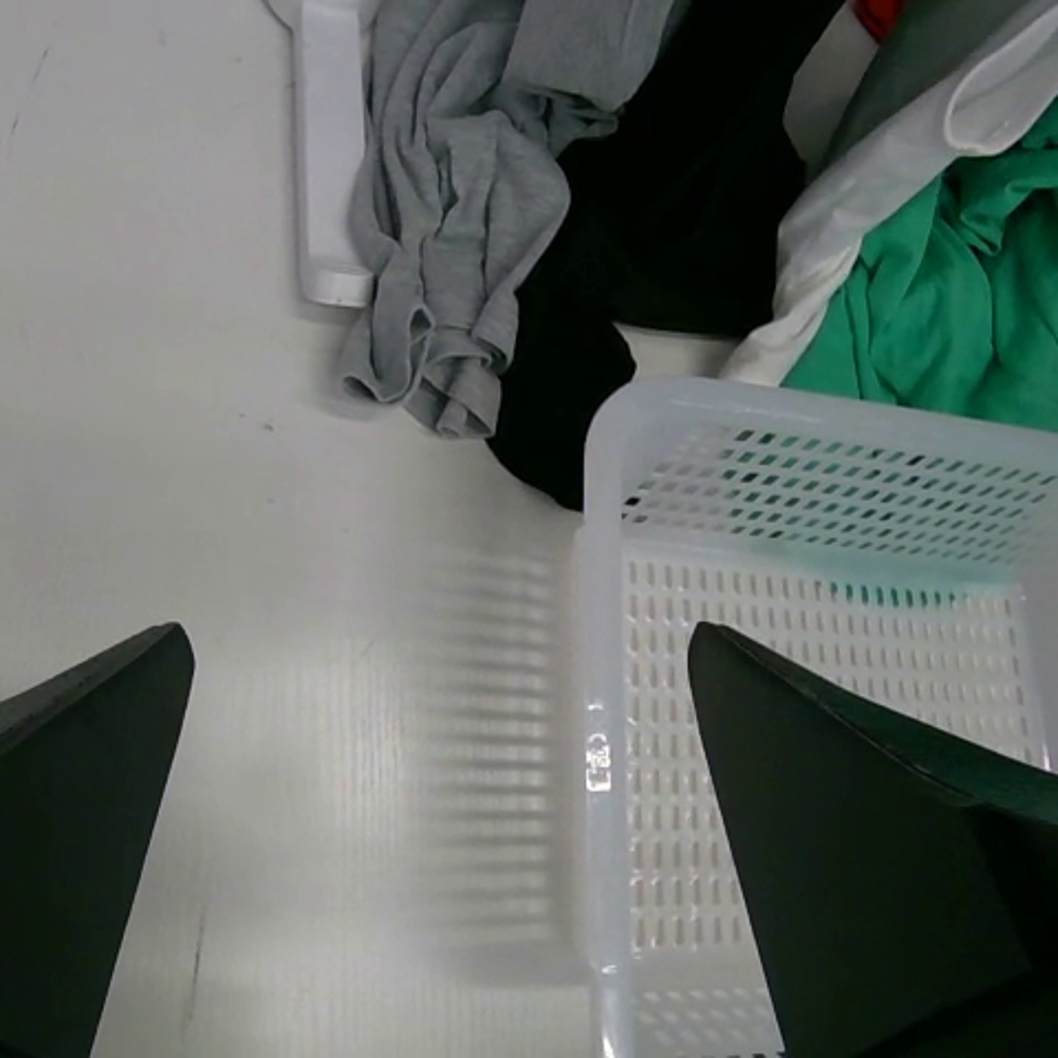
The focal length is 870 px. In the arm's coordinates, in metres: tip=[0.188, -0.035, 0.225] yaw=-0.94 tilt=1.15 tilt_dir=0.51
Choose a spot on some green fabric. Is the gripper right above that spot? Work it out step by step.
Green fabric: pixel (973, 309)
Where the gripper would land: (307, 712)
Error right in the image ≈ 0.328 m
Error up in the image ≈ 0.204 m
Image right, in the arm's axes = (cos(yaw), sin(yaw)) = (cos(-0.94), sin(-0.94)) = (0.590, -0.808)
Image up, in the arm's axes = (-sin(yaw), cos(yaw)) = (0.808, 0.590)
Move = error right × image right + error up × image up = 0.328 × (0.590, -0.808) + 0.204 × (0.808, 0.590) = (0.358, -0.145) m
New position = tip + move = (0.188, -0.035) + (0.358, -0.145) = (0.546, -0.180) m
Distance to move = √(0.358² + (-0.145)²) = 0.386 m
Lined up (within 0.02 m)? 0.386 ≥ 0.02, so no
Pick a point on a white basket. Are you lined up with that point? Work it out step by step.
White basket: pixel (942, 563)
Where the gripper would land: (307, 712)
Error right in the image ≈ 0.328 m
Error up in the image ≈ 0.079 m
Image right, in the arm's axes = (cos(yaw), sin(yaw)) = (cos(-0.94), sin(-0.94)) = (0.590, -0.808)
Image up, in the arm's axes = (-sin(yaw), cos(yaw)) = (0.808, 0.590)
Move = error right × image right + error up × image up = 0.328 × (0.590, -0.808) + 0.079 × (0.808, 0.590) = (0.257, -0.218) m
New position = tip + move = (0.188, -0.035) + (0.257, -0.218) = (0.445, -0.253) m
Distance to move = √(0.257² + (-0.218)²) = 0.337 m
Lined up (within 0.02 m)? 0.337 ≥ 0.02, so no
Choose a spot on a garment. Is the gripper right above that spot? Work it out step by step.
Garment: pixel (664, 243)
Where the gripper would land: (307, 712)
Error right in the image ≈ 0.155 m
Error up in the image ≈ 0.215 m
Image right, in the arm's axes = (cos(yaw), sin(yaw)) = (cos(-0.94), sin(-0.94)) = (0.590, -0.808)
Image up, in the arm's axes = (-sin(yaw), cos(yaw)) = (0.808, 0.590)
Move = error right × image right + error up × image up = 0.155 × (0.590, -0.808) + 0.215 × (0.808, 0.590) = (0.265, 0.002) m
New position = tip + move = (0.188, -0.035) + (0.265, 0.002) = (0.453, -0.033) m
Distance to move = √(0.265² + 0.002²) = 0.265 m
Lined up (within 0.02 m)? 0.265 ≥ 0.02, so no
